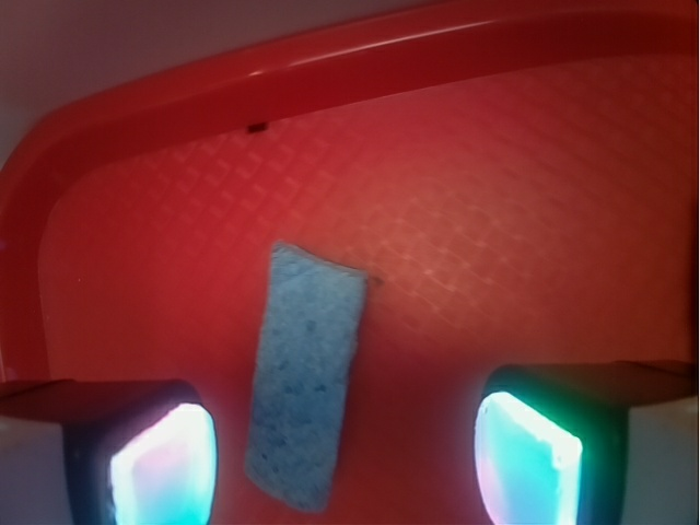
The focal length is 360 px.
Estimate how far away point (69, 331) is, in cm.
12.8
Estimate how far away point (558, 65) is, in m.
0.11
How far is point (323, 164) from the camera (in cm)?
11.9
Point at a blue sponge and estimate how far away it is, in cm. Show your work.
Location: (304, 385)
Edges: (255, 371), (346, 385)
Apparent size = √((346 - 255)² + (385 - 371)²) = 92 px
Real size ≈ 2.8 cm
Depth = focal length · real size / apparent size = 360 · 2.8 / 92 = 11.0 cm
